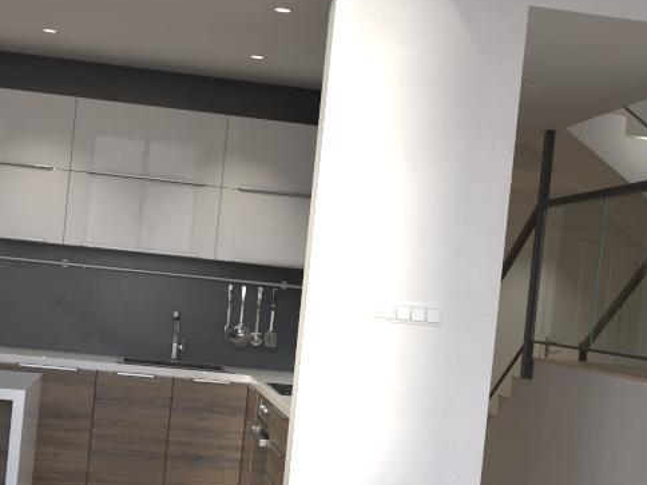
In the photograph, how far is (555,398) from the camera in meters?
7.09

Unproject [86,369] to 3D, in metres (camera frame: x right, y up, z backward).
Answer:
(-1.23, -0.66, -6.11)

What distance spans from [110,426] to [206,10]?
2244 mm

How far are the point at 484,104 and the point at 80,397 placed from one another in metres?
2.74

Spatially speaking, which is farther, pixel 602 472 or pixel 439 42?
pixel 602 472

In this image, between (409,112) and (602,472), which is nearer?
(409,112)

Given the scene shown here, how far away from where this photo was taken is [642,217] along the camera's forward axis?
20.0 ft

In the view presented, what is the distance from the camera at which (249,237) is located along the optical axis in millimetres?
6557

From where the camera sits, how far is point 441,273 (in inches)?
180

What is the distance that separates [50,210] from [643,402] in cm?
326

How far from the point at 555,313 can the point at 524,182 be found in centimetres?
361

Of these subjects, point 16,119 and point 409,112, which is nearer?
point 409,112

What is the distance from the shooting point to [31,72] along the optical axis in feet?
22.0

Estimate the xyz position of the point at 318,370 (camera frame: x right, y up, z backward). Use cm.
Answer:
(-2, -49, -449)

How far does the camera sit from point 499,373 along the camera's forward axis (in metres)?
8.10

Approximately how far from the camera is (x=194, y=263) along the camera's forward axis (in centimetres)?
682

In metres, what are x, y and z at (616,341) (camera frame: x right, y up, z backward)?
(1.54, -0.52, -6.23)

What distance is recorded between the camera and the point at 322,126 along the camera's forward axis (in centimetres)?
456

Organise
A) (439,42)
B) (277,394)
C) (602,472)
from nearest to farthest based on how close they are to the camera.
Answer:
1. (439,42)
2. (277,394)
3. (602,472)

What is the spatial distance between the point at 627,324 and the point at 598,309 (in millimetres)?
412

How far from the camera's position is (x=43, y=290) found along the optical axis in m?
6.68

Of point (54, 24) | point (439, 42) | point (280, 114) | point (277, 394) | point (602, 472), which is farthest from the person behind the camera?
point (280, 114)

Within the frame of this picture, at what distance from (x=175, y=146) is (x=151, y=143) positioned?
0.13m
